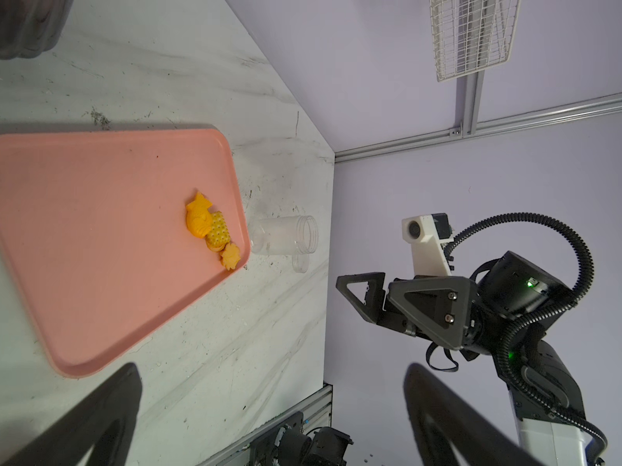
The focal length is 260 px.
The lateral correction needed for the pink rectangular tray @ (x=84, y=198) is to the left.
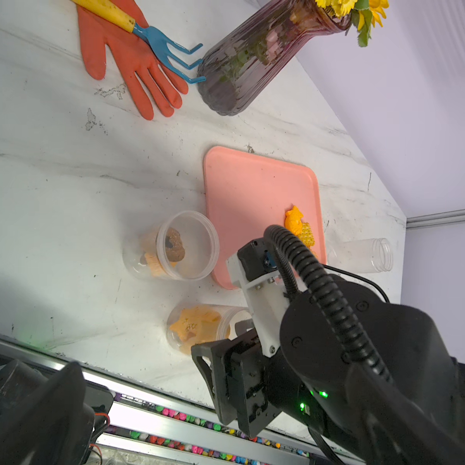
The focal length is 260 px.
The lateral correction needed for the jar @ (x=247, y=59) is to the right.
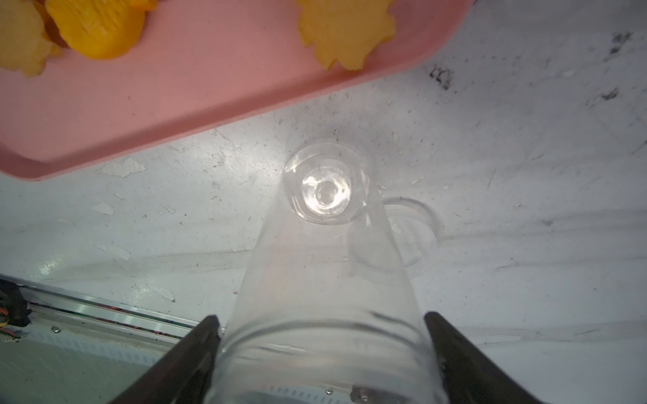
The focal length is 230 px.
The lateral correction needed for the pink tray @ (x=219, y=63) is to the left.
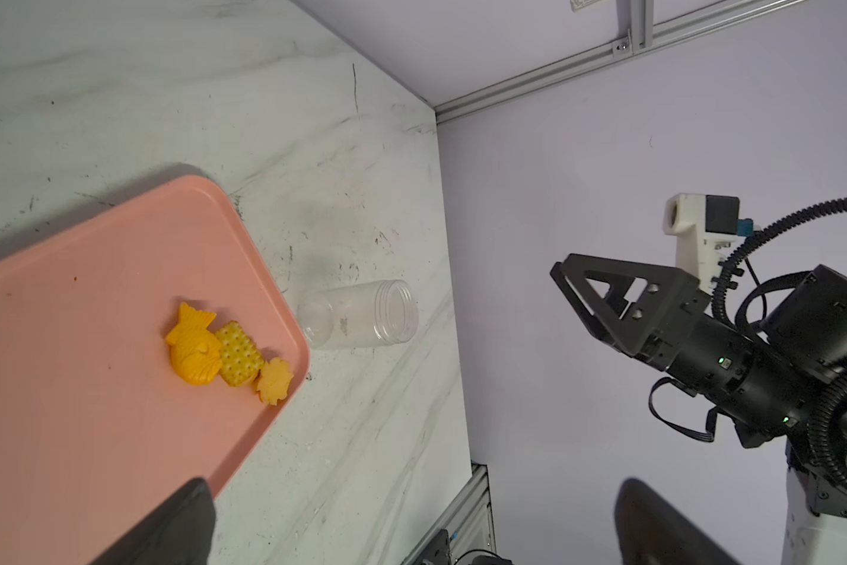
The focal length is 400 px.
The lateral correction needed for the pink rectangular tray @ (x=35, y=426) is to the left.
